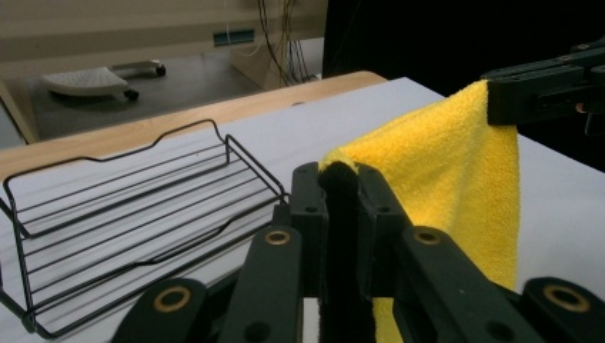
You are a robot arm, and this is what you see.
Seen from the camera, point column 177, row 122 lies at a depth of 0.47m.
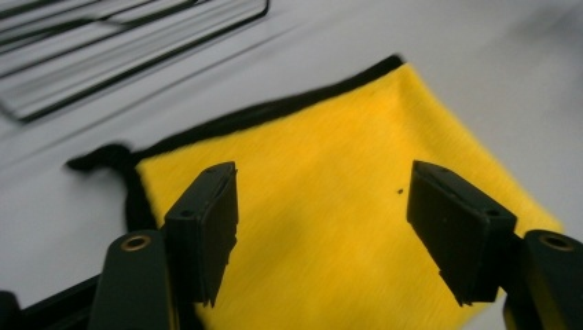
Seen from the camera, point column 121, row 121 lies at a depth of 0.19m.
